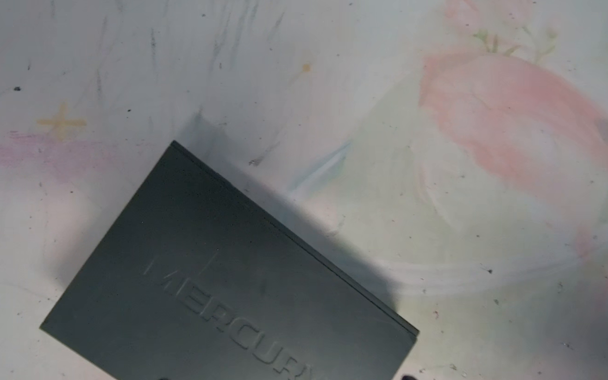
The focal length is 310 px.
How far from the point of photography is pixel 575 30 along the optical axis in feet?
0.760

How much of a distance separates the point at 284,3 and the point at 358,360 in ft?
0.639

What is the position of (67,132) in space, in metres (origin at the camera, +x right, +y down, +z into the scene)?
(-0.129, -0.029, 0.162)

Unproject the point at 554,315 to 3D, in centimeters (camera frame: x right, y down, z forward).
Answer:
(16.8, 8.0, 21.8)

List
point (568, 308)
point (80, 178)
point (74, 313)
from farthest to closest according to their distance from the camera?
point (568, 308)
point (80, 178)
point (74, 313)

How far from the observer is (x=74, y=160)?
0.532ft

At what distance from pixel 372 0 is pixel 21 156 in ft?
0.714

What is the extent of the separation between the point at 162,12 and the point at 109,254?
0.127 metres

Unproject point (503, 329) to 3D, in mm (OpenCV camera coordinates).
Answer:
(130, 86, 209)

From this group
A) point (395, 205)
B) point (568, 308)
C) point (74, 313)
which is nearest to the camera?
point (74, 313)

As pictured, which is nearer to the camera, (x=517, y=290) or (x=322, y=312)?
(x=322, y=312)

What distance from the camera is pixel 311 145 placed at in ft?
0.623

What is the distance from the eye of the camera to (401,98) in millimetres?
203

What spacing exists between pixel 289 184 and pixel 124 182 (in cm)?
9.3

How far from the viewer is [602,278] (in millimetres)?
227

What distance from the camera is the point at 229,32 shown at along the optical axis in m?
0.183

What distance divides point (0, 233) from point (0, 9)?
0.111 metres

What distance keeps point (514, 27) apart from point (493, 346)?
0.196 m

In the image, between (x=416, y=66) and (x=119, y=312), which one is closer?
(x=119, y=312)

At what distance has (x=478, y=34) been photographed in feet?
0.711

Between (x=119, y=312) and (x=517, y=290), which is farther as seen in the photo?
(x=517, y=290)

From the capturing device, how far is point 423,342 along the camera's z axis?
198 millimetres

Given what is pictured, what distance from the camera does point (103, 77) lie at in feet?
0.550
